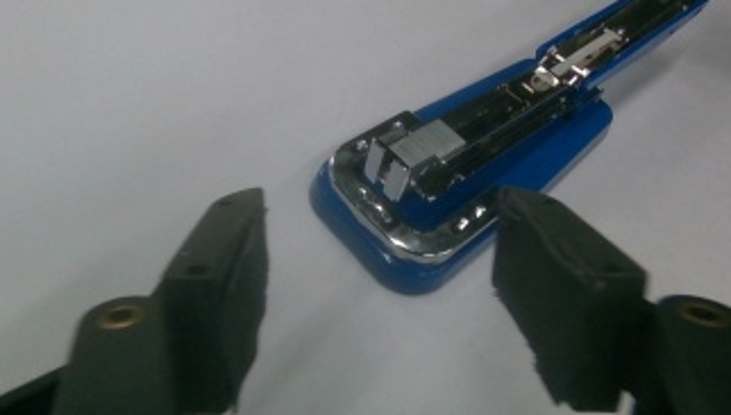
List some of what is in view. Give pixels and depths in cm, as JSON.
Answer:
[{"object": "stapler", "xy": [489, 166], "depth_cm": 17.2}]

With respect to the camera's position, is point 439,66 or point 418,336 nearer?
point 418,336

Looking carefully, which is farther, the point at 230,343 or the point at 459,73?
the point at 459,73

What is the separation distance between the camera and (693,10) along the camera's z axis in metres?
0.235

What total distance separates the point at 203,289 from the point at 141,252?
0.096m

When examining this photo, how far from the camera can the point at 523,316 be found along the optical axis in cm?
9.2

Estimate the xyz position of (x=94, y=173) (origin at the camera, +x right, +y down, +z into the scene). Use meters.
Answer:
(-0.095, -0.012, 0.166)

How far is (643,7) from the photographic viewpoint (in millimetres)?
226

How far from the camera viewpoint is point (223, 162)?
0.179 metres

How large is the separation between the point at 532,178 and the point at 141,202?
0.457 ft

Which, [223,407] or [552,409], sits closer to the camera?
[223,407]

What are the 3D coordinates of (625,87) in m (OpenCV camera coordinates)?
(0.126, -0.059, 0.246)

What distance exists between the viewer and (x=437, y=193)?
15.3 centimetres

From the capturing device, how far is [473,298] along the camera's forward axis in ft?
0.537

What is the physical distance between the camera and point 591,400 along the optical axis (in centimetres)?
7.8

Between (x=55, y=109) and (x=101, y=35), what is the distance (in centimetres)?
4.8

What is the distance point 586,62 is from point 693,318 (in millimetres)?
156

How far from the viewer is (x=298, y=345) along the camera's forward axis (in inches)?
5.68
